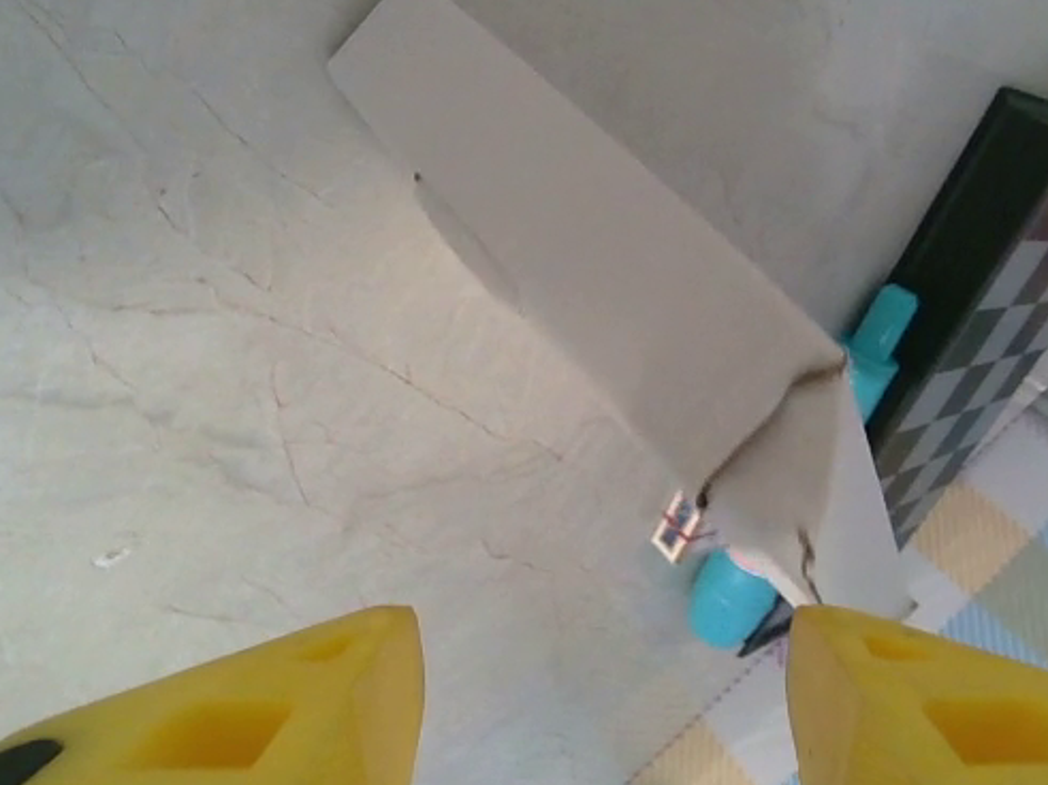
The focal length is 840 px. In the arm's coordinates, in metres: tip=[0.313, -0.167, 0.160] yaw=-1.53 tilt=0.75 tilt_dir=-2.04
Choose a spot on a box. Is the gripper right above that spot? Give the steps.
Box: pixel (568, 244)
Spot straight below the gripper: (162, 131)
Error right in the picture ≈ 0.041 m
Error up in the picture ≈ -0.002 m
Picture right, in the arm's axes = (cos(yaw), sin(yaw)) = (cos(-1.53), sin(-1.53)) = (0.041, -0.999)
Picture up, in the arm's axes = (-sin(yaw), cos(yaw)) = (0.999, 0.041)
Move = error right × picture right + error up × picture up = 0.041 × (0.041, -0.999) + (-0.002) × (0.999, 0.041) = (0.000, -0.041) m
Goal = tip + move = (0.313, -0.167) + (0.000, -0.041) = (0.313, -0.208) m
Length of the move = √(0.000² + (-0.041)²) = 0.041 m
Lined up (within 0.02 m)? 0.041 ≥ 0.02, so no
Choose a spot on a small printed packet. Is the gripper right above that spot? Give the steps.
Small printed packet: pixel (677, 527)
Spot straight below the gripper: (162, 131)
Error right in the picture ≈ 0.147 m
Error up in the picture ≈ -0.279 m
Picture right, in the arm's axes = (cos(yaw), sin(yaw)) = (cos(-1.53), sin(-1.53)) = (0.041, -0.999)
Picture up, in the arm's axes = (-sin(yaw), cos(yaw)) = (0.999, 0.041)
Move = error right × picture right + error up × picture up = 0.147 × (0.041, -0.999) + (-0.279) × (0.999, 0.041) = (-0.273, -0.158) m
Goal = tip + move = (0.313, -0.167) + (-0.273, -0.158) = (0.040, -0.325) m
Length of the move = √((-0.273)² + (-0.158)²) = 0.315 m
Lined up (within 0.02 m)? 0.315 ≥ 0.02, so no
